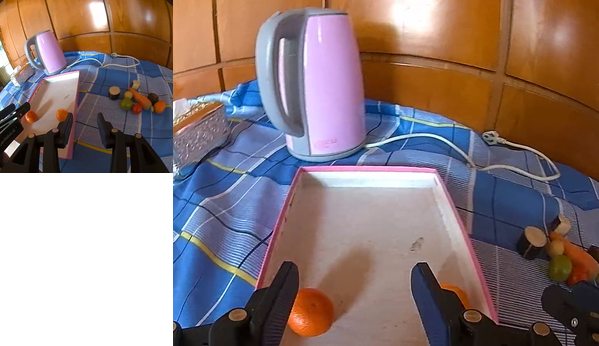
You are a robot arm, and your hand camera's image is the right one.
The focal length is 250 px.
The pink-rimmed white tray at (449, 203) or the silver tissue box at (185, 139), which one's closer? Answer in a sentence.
Depth-wise, of the silver tissue box at (185, 139) and the pink-rimmed white tray at (449, 203), the nearer is the pink-rimmed white tray.
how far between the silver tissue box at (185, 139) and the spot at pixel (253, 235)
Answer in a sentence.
The distance of the silver tissue box at (185, 139) from the spot at pixel (253, 235) is about 27.0 centimeters.
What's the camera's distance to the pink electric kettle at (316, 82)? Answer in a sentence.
In this image, the depth of the pink electric kettle at (316, 82) is roughly 32.9 centimeters.
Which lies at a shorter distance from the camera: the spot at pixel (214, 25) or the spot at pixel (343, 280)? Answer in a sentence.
Comparing the spot at pixel (214, 25) and the spot at pixel (343, 280), the smaller distance from the camera belongs to the spot at pixel (343, 280).
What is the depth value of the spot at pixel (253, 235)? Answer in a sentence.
The camera is separated from the spot at pixel (253, 235) by 23.8 centimeters.
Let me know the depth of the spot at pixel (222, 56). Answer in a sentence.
The camera is separated from the spot at pixel (222, 56) by 57.9 centimeters.
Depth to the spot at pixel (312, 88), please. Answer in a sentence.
The spot at pixel (312, 88) lies at roughly 33.0 centimeters from the camera.
